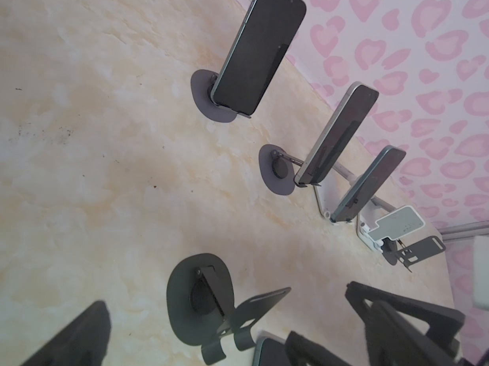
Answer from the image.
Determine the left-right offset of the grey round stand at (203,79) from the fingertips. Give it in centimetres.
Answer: 5.2 centimetres to the left.
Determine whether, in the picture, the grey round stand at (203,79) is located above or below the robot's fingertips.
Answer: Above.
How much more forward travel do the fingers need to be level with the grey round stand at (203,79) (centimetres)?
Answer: 34.8 centimetres.
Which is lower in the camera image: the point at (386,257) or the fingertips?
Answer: The fingertips.
